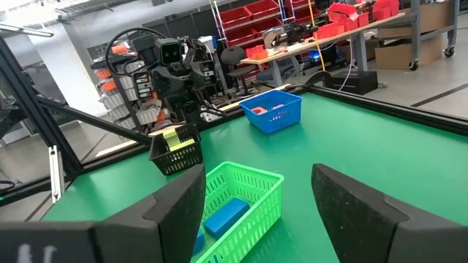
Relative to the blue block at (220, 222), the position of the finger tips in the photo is higher.
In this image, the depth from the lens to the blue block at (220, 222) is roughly 287 millimetres.
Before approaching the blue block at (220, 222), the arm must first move 29 millimetres to the left and 148 millimetres down.
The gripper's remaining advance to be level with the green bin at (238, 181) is 191 millimetres.
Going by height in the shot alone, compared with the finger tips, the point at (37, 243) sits lower.
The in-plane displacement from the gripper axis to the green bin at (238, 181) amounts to 7 millimetres to the left and 125 millimetres down.
